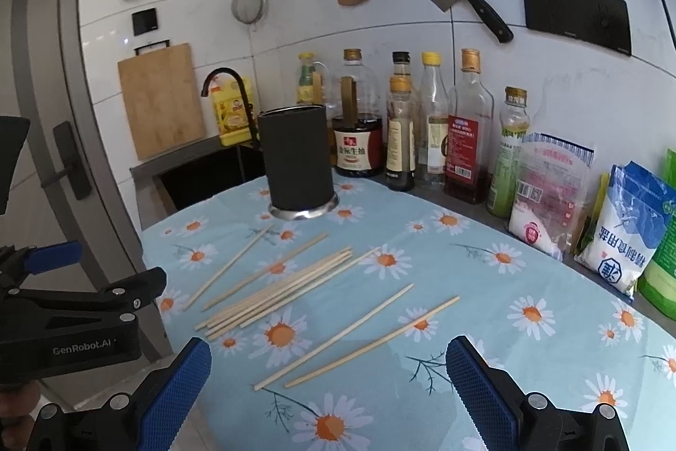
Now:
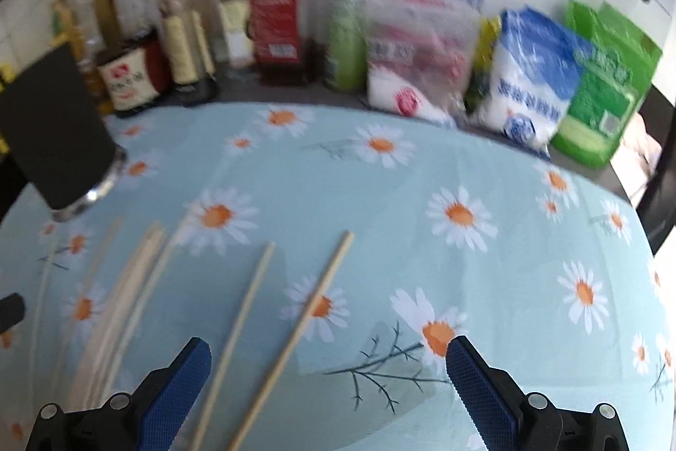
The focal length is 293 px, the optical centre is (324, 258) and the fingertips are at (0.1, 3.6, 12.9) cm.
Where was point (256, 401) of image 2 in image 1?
[357, 351]
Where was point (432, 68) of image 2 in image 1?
[555, 210]
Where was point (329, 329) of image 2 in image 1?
[420, 336]
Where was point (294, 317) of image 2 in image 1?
[404, 323]
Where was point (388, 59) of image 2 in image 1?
[527, 197]
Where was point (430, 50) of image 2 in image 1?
[554, 195]
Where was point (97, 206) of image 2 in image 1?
[309, 221]
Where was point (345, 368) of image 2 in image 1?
[417, 358]
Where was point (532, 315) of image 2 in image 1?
[551, 391]
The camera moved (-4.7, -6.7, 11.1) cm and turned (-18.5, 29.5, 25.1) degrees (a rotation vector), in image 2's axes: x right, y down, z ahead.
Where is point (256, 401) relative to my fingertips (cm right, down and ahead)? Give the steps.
Match in image 1: (357, 351)
Lens distortion: too large to triangulate
Depth by eye ~ 14.1 cm
Right of the camera ~ -3.7 cm
Down from the camera ~ 7.7 cm
From the fingertips = (right, down, depth) - fingertips = (-3.7, 7.7, 14.1) - (0.1, 3.6, 12.9) = (-3.8, 4.1, 1.2) cm
Between the fingers? no
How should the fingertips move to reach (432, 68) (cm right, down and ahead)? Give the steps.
Match in image 1: (555, 210)
Lens distortion: too large to triangulate
Depth by eye ~ 22.7 cm
Right of the camera ~ 10.5 cm
Down from the camera ~ -18.5 cm
From the fingertips = (right, down, depth) - fingertips = (10.5, -18.5, 22.7) - (0.1, 3.6, 12.9) = (10.4, -22.1, 9.8) cm
Between the fingers? no
